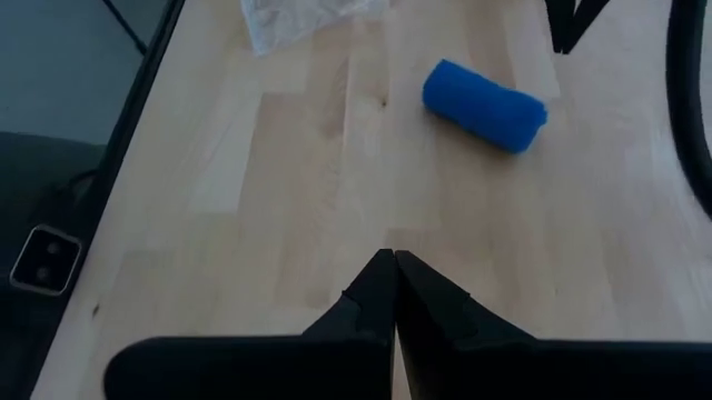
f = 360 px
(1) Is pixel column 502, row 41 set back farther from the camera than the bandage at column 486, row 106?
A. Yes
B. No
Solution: A
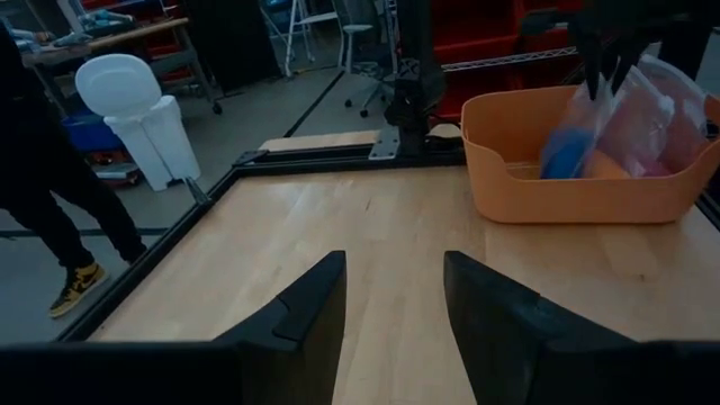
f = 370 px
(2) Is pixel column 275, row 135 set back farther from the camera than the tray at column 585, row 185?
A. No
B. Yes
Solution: B
